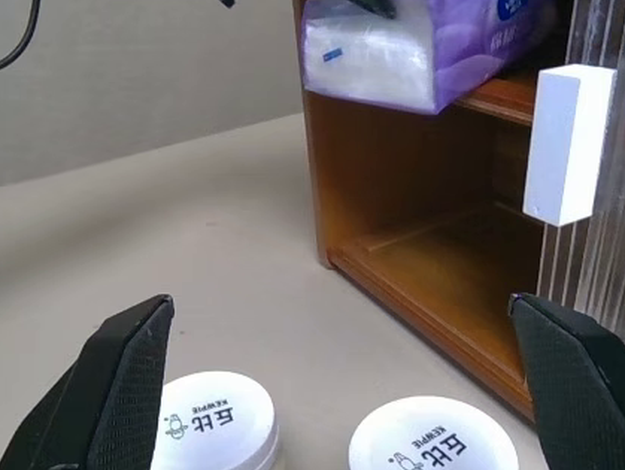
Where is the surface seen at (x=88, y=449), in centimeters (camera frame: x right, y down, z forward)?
(-2.7, 2.6, 6.7)

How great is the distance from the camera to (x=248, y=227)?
480 millimetres

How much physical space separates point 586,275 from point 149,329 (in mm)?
176

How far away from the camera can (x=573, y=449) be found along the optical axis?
0.274 ft

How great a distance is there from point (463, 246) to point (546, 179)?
194 millimetres

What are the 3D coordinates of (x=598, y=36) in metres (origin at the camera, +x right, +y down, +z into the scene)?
(0.089, -0.062, 0.190)

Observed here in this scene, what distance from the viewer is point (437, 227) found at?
42.0 cm

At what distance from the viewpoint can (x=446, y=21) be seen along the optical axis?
0.244m

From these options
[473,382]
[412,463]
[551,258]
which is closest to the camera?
[412,463]

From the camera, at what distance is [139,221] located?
50.9cm

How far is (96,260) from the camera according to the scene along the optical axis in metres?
0.454

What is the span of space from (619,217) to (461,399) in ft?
0.439

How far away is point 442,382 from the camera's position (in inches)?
12.08

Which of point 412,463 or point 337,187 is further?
point 337,187

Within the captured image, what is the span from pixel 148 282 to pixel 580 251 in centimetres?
30.0

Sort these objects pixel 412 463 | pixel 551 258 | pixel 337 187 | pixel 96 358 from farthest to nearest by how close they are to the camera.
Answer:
pixel 337 187, pixel 551 258, pixel 412 463, pixel 96 358

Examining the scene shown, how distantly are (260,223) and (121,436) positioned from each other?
0.411 m

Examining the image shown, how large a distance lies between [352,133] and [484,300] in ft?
0.425

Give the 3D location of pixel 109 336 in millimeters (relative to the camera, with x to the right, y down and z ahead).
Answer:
(-30, 15, 86)

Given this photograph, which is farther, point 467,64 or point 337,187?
point 337,187

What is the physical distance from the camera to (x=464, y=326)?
312 millimetres

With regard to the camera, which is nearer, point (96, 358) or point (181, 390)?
point (96, 358)

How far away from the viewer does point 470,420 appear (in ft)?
0.591
